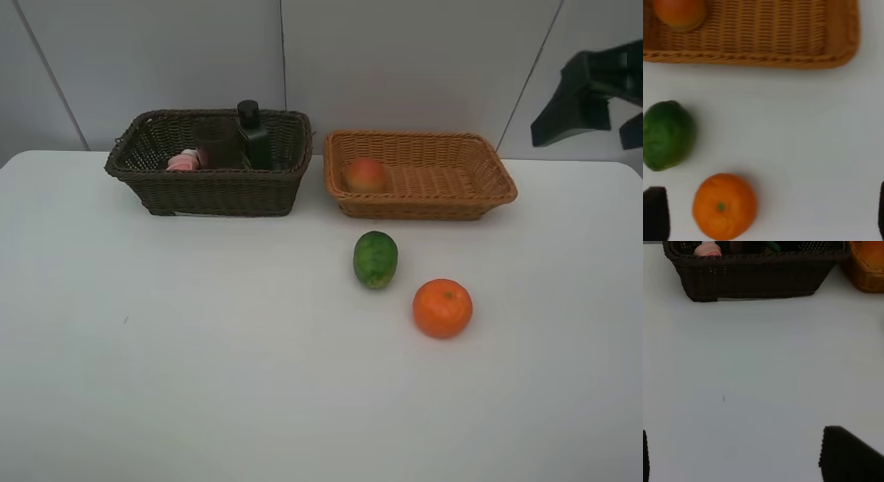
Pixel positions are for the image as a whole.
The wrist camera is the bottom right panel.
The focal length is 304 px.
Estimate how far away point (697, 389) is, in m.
0.449
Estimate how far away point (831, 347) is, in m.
0.519
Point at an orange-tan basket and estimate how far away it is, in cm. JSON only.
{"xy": [867, 266], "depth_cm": 55.4}
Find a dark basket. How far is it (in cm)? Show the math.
Location: (748, 278)
Edges: (676, 271), (830, 271)
Apparent size = 830 - 676 = 154 px
Physical size ≈ 25.5 cm
Distance from the camera = focal length · physical size / apparent size = 304 · 25.5 / 154 = 50.3 cm
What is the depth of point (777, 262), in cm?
48.0
